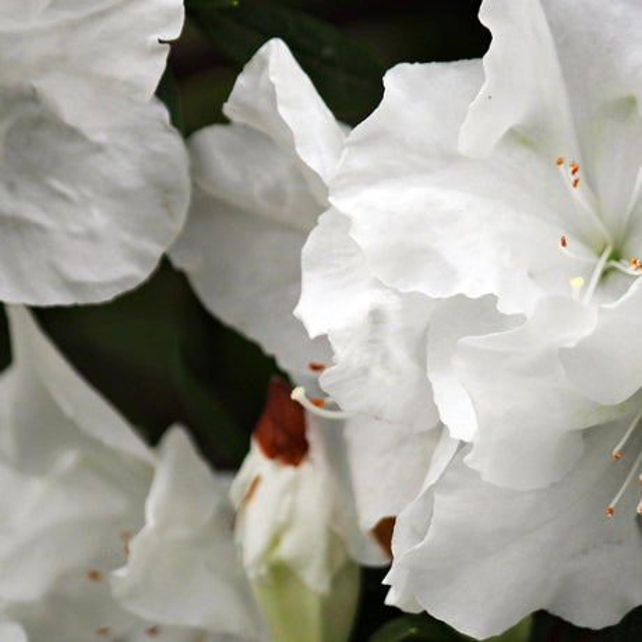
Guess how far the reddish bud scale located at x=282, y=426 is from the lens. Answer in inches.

I'd say 11.7 inches.

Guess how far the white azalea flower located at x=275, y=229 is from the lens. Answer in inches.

I'd say 11.9 inches.

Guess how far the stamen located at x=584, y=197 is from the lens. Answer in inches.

I'd say 10.7 inches.

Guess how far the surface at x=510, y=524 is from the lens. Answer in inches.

I'd say 10.5 inches.

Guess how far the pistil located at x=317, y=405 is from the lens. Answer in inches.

I'd say 11.5 inches.

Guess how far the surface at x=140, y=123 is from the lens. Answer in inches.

I'd say 11.1 inches.

